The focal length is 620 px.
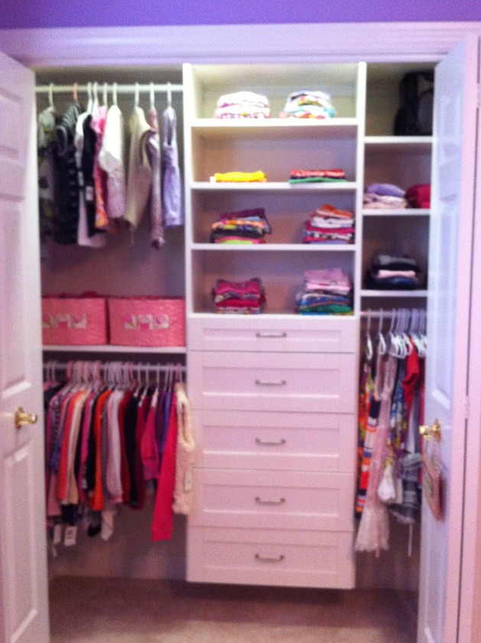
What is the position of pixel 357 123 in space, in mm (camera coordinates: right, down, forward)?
(479, -808, 2504)

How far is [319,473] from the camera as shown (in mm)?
2613

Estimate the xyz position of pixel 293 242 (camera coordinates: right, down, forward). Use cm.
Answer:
(26, -39, 298)

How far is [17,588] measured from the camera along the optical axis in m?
2.16

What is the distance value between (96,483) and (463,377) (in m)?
1.64

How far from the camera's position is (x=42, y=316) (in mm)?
2824

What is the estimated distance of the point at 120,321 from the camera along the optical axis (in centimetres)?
276

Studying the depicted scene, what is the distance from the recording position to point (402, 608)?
2820 millimetres

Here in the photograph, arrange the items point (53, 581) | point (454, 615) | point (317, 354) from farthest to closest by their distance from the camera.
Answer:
point (53, 581), point (317, 354), point (454, 615)

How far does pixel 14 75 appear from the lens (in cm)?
209

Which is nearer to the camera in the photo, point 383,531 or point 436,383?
point 436,383

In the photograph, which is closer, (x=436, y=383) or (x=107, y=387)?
(x=436, y=383)

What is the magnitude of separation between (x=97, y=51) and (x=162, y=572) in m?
2.40

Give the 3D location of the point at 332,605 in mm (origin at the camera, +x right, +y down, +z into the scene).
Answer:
(424, 1315, 2849)

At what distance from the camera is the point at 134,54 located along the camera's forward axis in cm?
217

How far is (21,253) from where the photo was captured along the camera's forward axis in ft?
7.20

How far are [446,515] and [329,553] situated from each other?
86 cm

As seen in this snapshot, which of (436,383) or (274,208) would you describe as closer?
(436,383)

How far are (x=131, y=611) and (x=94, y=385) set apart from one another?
104 centimetres

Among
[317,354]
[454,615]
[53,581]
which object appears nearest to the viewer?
[454,615]

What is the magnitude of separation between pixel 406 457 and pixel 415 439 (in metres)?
0.09

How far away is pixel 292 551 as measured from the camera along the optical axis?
2.65 meters

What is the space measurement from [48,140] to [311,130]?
1.14m
